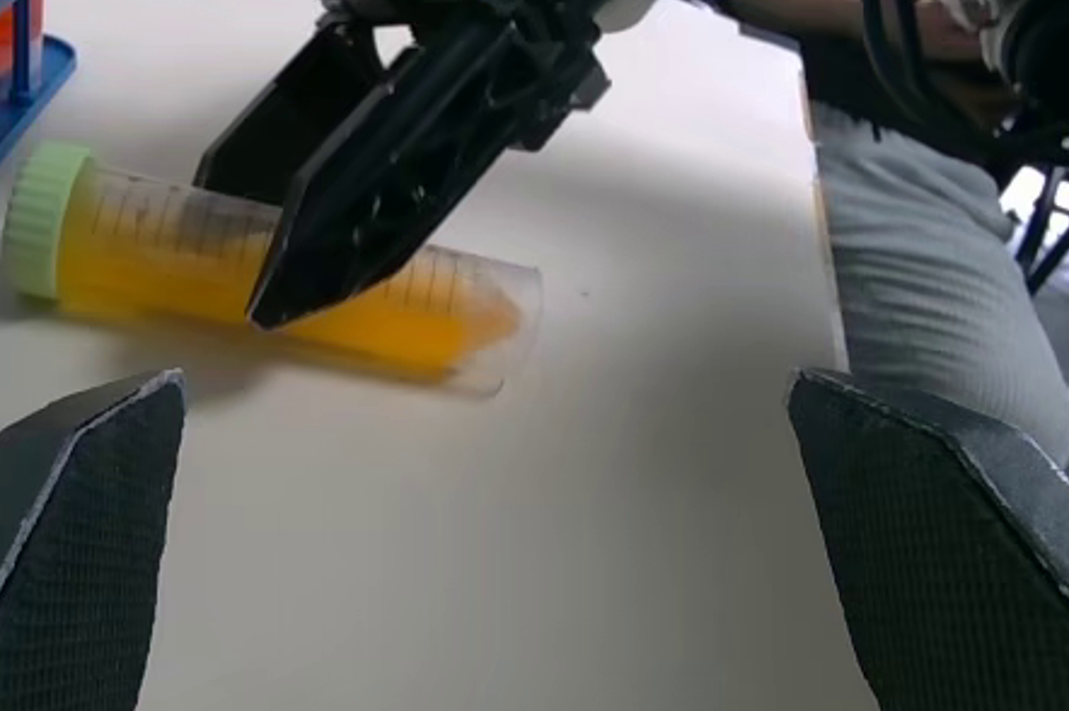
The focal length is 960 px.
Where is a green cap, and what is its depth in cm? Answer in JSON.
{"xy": [47, 177], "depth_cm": 21.0}
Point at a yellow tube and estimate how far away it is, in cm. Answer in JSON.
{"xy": [105, 240], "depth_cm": 21.3}
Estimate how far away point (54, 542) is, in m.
0.069
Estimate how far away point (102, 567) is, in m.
0.078
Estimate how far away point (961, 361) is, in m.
0.851
